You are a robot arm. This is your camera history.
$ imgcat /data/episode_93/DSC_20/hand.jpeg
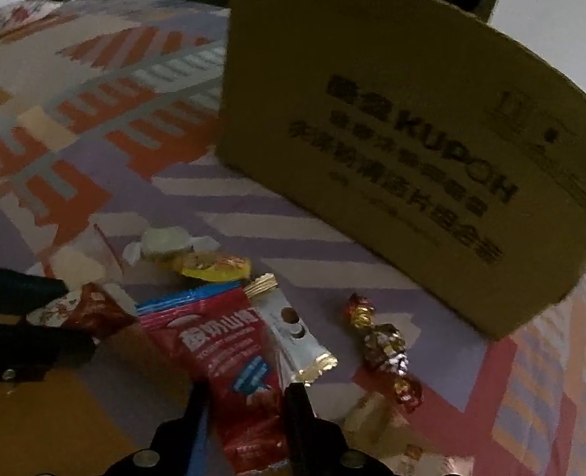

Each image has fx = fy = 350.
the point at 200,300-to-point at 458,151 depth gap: 1.0 inches.
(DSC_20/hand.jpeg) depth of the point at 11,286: 3.8 inches.
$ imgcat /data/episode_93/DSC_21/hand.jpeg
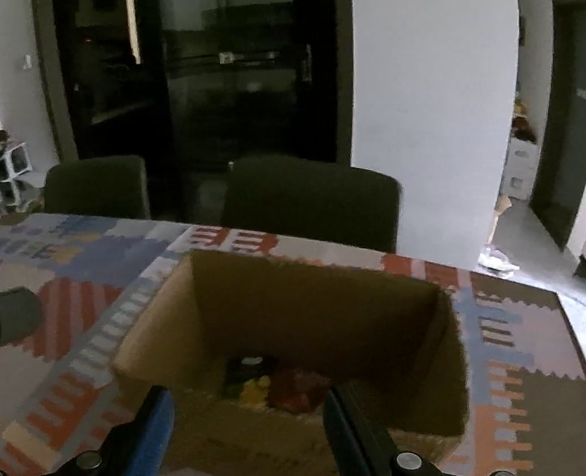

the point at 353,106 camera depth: 47.8 inches.
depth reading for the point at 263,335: 13.5 inches.
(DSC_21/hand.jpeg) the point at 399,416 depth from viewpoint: 11.9 inches.
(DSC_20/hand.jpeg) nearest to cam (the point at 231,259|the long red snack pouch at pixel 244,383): The long red snack pouch at pixel 244,383.
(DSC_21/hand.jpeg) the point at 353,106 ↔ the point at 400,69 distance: 9.0 inches.
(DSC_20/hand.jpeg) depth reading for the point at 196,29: 18.7 inches.
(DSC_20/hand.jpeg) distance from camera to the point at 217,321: 4.5 inches.
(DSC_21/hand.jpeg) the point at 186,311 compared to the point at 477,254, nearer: The point at 186,311.
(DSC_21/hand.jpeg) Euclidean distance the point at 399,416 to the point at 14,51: 92.2 inches.
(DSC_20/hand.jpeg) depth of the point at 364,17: 5.1 inches.
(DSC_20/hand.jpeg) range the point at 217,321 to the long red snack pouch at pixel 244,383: 1.0 inches.
